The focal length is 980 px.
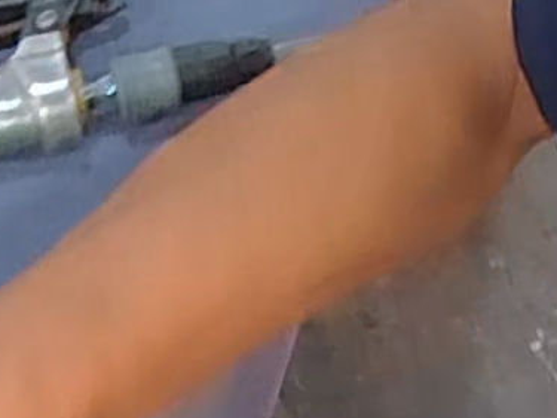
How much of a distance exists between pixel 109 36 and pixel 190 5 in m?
0.05

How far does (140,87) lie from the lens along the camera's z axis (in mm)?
413

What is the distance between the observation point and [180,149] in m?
0.28

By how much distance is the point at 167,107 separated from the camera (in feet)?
1.38

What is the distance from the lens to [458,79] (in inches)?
11.93

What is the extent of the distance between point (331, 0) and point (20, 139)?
18.9 centimetres

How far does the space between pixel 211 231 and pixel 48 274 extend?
4.3 cm

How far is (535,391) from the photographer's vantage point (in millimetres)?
1188

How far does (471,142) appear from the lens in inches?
12.30

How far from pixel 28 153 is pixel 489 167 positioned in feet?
0.64

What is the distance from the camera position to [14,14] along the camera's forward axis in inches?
17.34

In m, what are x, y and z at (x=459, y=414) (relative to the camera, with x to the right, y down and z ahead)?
(0.206, 0.233, 1.169)

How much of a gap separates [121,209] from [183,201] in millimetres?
17

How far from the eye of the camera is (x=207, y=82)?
420 millimetres

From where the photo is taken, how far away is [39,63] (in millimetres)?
407

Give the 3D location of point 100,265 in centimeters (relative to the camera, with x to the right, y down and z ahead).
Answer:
(-4.5, 1.4, 24.9)

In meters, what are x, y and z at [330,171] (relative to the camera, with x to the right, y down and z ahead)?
(0.014, -0.011, 0.275)
